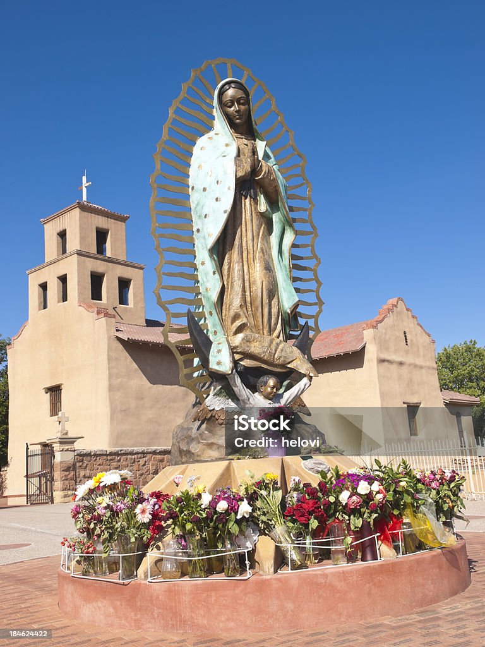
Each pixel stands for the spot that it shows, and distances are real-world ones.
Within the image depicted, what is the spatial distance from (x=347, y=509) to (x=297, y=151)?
6.28 m

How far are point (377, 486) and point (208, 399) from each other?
9.89 ft

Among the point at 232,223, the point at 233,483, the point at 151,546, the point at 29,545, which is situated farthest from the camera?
the point at 29,545

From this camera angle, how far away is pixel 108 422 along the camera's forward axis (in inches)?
950

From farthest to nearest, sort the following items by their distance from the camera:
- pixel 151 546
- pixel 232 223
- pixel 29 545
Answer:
pixel 29 545 > pixel 232 223 > pixel 151 546

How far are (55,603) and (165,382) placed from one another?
2023cm

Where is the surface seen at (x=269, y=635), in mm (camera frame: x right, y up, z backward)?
(203, -2361, -4895)

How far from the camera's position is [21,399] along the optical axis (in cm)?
2895

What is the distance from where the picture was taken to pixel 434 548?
5871mm

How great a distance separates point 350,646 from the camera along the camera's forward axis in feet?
14.8

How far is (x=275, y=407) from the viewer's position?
26.6ft

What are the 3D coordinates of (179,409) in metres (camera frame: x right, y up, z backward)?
(-2.64, -3.58, -26.91)

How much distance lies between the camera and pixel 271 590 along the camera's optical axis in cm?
508

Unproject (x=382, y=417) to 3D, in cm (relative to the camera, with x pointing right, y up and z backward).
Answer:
(551, -372, -2550)

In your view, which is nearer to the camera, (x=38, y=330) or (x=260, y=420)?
(x=260, y=420)

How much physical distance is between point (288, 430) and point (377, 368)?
18452mm

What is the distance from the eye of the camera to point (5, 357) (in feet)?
127

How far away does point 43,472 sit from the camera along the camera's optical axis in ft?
72.1

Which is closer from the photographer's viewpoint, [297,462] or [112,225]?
[297,462]

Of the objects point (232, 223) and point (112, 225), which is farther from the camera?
point (112, 225)

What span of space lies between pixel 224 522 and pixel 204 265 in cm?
403

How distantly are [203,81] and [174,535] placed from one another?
22.0 feet

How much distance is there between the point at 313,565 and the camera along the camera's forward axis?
224 inches
